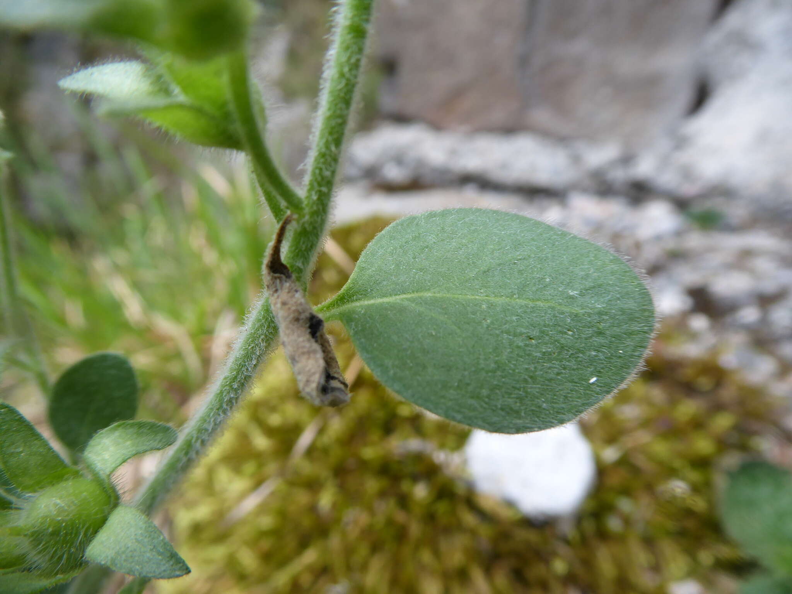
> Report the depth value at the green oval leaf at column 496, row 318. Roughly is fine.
Close to 64 mm.
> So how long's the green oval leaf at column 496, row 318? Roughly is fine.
Looks like 34 mm.
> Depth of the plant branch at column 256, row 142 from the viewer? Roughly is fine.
It's roughly 57 mm from the lens.
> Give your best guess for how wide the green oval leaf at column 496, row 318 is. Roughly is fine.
I'd say 22 mm.
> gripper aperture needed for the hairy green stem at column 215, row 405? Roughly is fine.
Close to 3 mm.
